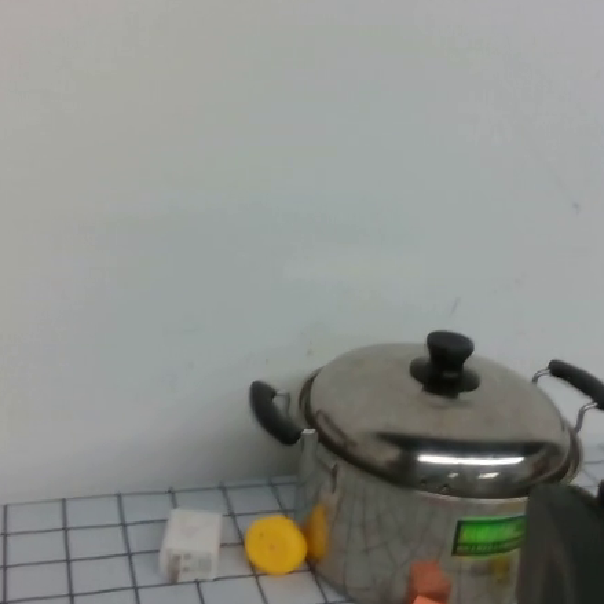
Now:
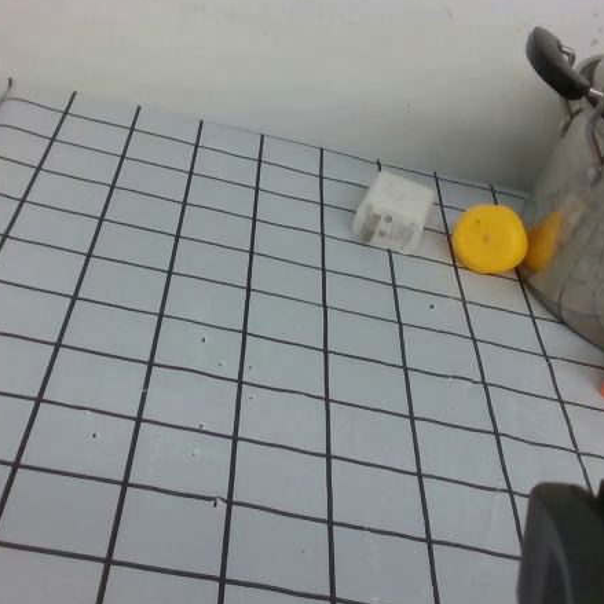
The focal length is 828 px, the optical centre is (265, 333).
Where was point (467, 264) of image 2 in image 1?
[264, 571]
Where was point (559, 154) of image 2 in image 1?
[305, 466]
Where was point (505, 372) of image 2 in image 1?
out of view
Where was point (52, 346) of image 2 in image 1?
out of view
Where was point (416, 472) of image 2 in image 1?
out of view
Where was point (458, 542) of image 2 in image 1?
out of view
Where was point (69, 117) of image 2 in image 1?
out of view
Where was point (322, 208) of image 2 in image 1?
[130, 558]
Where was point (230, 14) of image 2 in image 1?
[10, 415]
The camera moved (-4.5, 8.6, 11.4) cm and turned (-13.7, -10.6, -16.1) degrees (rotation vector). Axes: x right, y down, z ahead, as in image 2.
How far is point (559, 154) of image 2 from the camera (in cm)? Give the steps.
Same point in image 1: (305, 466)
Lens distortion: small
Without the rotation = (305, 466) rotated by (13.7, 10.6, 16.1) degrees = (448, 297)
Parallax in y = 297 − 154 = 143 px
Pixels from centre = 297 − 333 = -36 px
Depth = (focal length × move down − pixels from centre × move ahead) / parallax = (828 × 8.6 − (-36) × 11.4) / 143 = (7120.8 − (-410.4)) / 143 = 7531.2 / 143 = 52.7 cm
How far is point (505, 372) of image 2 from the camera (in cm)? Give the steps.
Same point in image 1: out of view, so can't triangulate
Depth ≈ 49.0 cm
